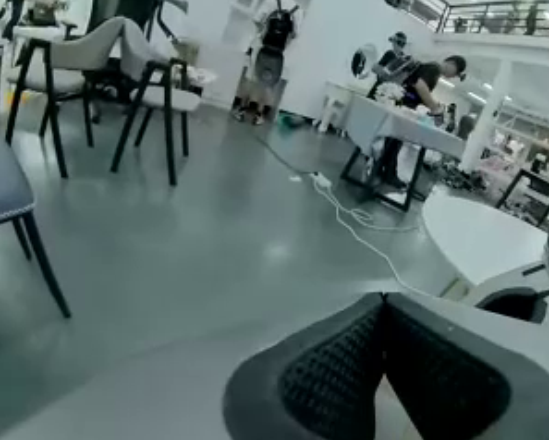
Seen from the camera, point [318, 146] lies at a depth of 3.4 m.
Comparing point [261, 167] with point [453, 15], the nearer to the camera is point [261, 167].
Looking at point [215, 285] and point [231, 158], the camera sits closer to point [215, 285].
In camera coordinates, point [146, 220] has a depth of 1.4 m.
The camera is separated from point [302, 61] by 3.9 m.
